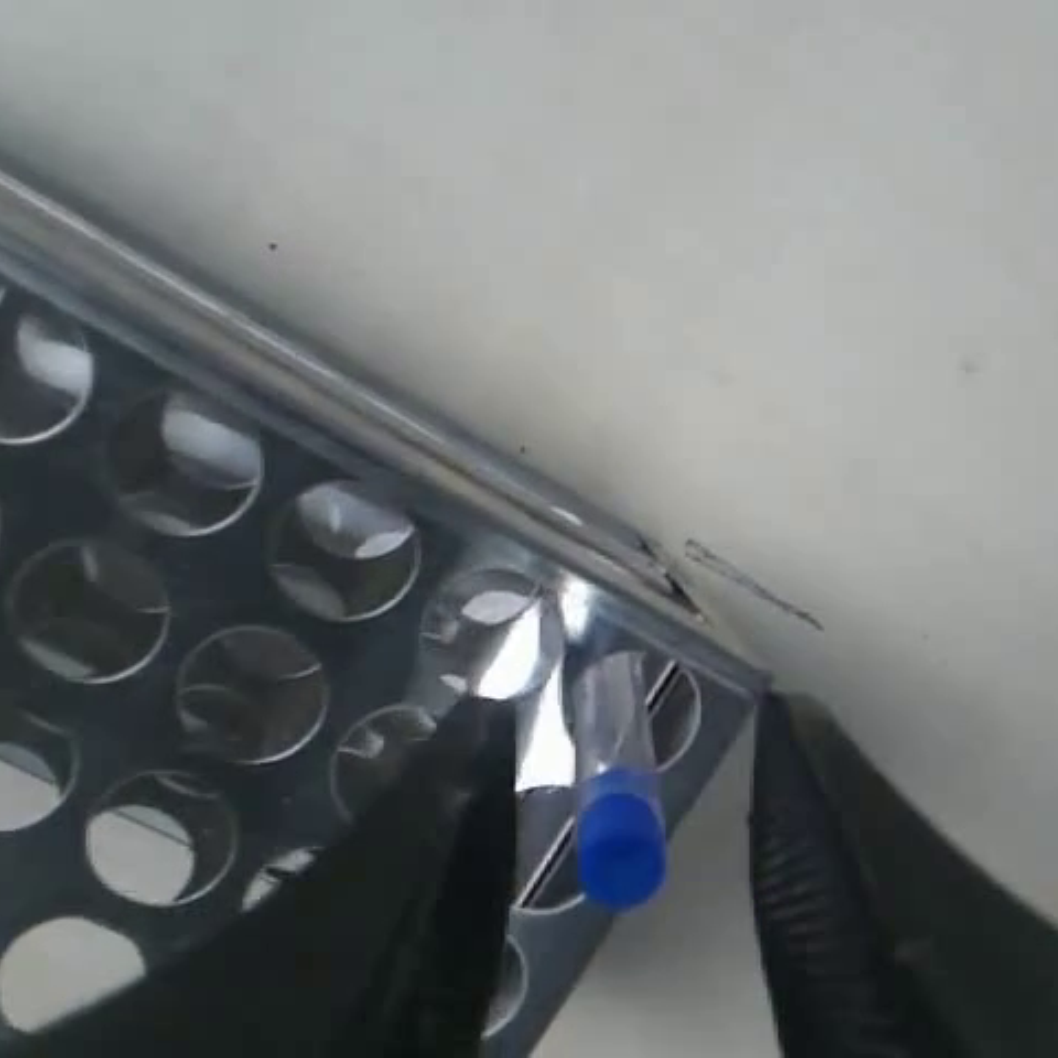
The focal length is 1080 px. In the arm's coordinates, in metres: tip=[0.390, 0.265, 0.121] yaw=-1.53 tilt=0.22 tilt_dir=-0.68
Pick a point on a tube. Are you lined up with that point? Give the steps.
Tube: pixel (616, 801)
Where the gripper would land: (585, 615)
Gap right in the image: about 0.001 m
Gap up in the image: about -0.017 m
Image right, in the arm's axes = (cos(yaw), sin(yaw)) = (cos(-1.53), sin(-1.53)) = (0.041, -0.999)
Image up, in the arm's axes = (-sin(yaw), cos(yaw)) = (0.999, 0.041)
Move = gap right * image right + gap up * image up = 0.001 * (0.041, -0.999) + (-0.017) * (0.999, 0.041) = (-0.017, -0.002) m
New position = tip + move = (0.390, 0.265) + (-0.017, -0.002) = (0.373, 0.263) m
Distance to move = sqrt((-0.017)^2 + (-0.002)^2) = 0.017 m
Lined up (within 0.02 m)? 0.017 < 0.02, so yes
